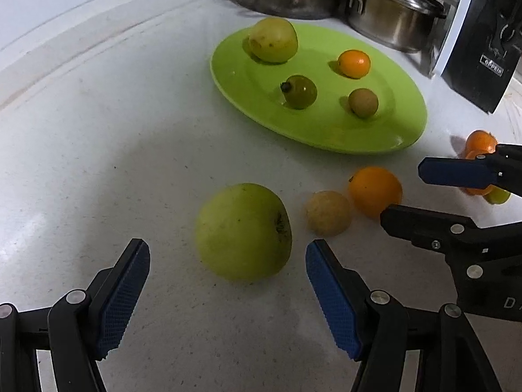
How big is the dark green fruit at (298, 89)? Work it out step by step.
Physical size ≈ 2.9 cm
Edges: (293, 75), (306, 108)
Apparent size = √((306 - 293)² + (108 - 75)²) = 35 px
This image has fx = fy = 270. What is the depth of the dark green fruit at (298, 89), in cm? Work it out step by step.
Distance from the camera = focal length · physical size / apparent size = 270 · 2.9 / 35 = 22.4 cm
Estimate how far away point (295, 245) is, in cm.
15.6
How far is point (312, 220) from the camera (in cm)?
15.0
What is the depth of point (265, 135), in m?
0.210
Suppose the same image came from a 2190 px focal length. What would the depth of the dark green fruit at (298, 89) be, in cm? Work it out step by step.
Distance from the camera = focal length · physical size / apparent size = 2190 · 2.9 / 35 = 181.5 cm
